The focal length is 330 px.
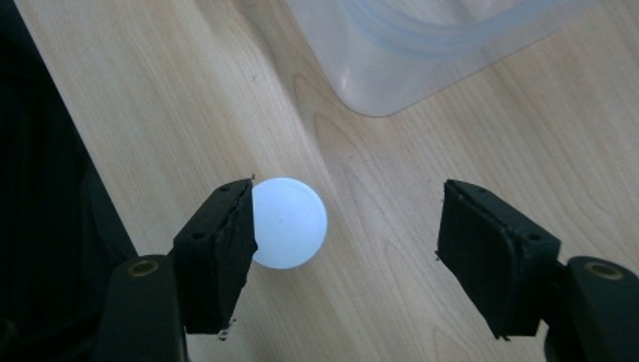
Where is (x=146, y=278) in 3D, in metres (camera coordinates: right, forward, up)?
(-0.034, 0.064, -0.019)

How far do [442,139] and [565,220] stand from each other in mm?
91

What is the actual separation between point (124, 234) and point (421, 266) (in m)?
0.241

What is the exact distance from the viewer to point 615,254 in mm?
199

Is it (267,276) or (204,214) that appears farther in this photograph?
(267,276)

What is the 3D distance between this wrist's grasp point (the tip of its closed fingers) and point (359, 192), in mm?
87

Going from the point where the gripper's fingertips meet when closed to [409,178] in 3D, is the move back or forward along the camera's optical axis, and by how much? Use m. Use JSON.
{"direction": "forward", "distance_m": 0.087}

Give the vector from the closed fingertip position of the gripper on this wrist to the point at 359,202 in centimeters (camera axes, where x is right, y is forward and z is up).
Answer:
(1.6, 8.5, -0.4)

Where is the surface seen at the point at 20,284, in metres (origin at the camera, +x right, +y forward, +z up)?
(-0.226, 0.247, -0.078)

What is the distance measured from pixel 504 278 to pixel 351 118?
14.5 centimetres

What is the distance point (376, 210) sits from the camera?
0.197 metres

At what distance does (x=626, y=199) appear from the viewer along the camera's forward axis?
0.202 m

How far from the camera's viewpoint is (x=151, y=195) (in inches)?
7.64

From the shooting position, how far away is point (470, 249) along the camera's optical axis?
0.085m

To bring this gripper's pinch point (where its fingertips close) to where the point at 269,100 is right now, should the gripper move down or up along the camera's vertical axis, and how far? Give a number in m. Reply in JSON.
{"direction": "up", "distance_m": 0.058}

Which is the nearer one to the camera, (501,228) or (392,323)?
(501,228)

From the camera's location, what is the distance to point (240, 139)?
0.652 feet

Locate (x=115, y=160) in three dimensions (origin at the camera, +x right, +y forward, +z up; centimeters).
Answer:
(-12.2, 19.5, 1.3)

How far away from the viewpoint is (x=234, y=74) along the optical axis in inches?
7.96

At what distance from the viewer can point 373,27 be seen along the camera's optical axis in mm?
108

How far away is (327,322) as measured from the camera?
0.624 feet

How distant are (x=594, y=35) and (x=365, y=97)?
0.514 ft

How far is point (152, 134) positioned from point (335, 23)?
0.133m

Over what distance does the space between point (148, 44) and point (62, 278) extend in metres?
0.203

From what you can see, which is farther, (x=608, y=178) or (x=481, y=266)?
(x=608, y=178)
